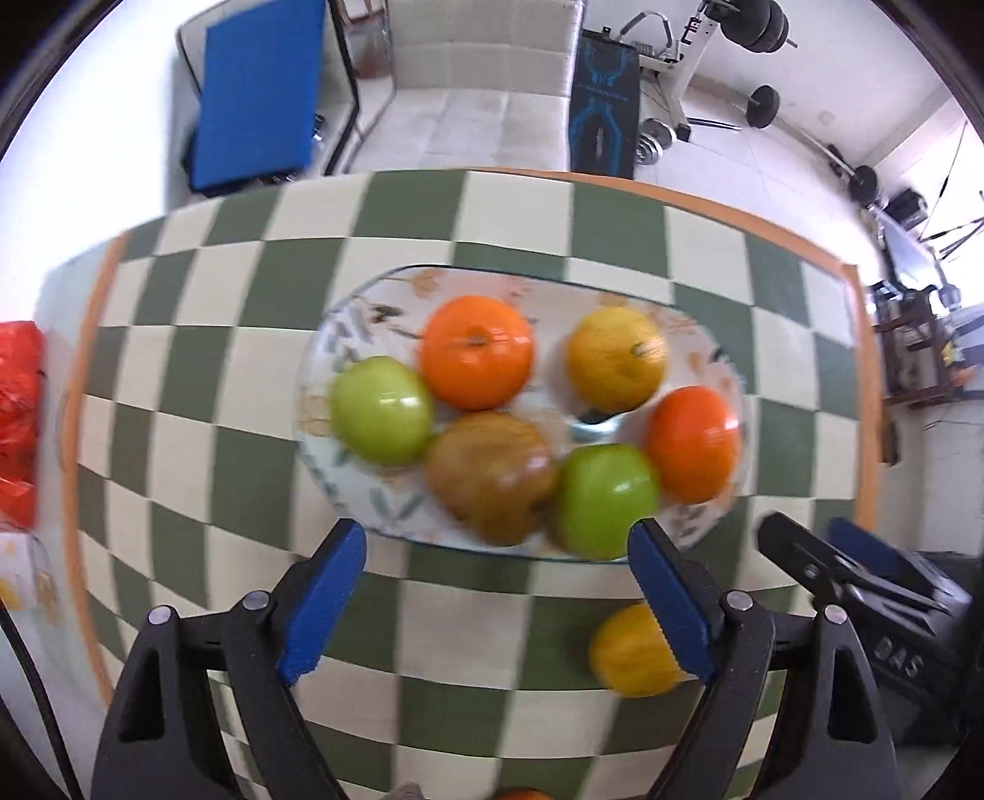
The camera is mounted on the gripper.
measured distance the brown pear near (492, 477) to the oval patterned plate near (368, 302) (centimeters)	13.2
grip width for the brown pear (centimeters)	6.1
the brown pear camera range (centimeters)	15.5
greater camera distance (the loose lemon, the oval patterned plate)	oval patterned plate
